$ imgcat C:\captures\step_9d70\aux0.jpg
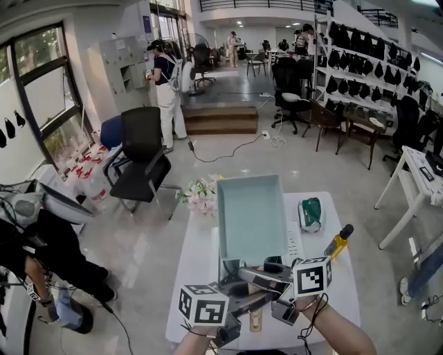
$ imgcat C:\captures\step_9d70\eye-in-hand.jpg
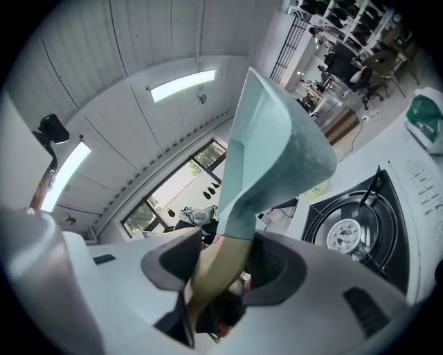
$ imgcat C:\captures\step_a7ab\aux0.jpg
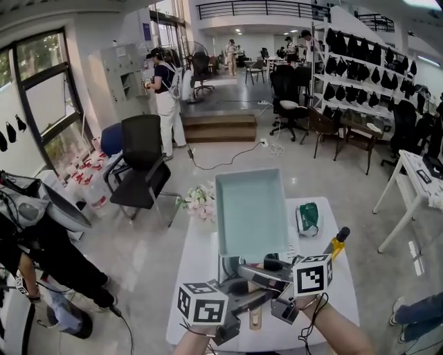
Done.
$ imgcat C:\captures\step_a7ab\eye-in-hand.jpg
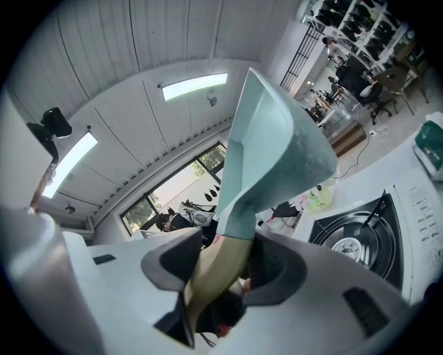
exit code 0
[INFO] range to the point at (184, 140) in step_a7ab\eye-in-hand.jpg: 2.62 meters
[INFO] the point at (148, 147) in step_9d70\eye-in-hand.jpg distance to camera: 1.93 meters
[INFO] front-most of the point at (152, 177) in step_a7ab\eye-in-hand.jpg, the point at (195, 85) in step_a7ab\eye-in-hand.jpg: The point at (195, 85) in step_a7ab\eye-in-hand.jpg
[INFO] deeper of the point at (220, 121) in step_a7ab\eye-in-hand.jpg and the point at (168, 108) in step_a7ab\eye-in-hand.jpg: The point at (220, 121) in step_a7ab\eye-in-hand.jpg
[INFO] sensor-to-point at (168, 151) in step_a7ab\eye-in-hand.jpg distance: 2.50 meters
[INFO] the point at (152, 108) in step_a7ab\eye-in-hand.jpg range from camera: 1.35 meters
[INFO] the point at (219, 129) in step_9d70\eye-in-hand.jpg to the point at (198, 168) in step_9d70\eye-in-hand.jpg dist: 1.41 meters
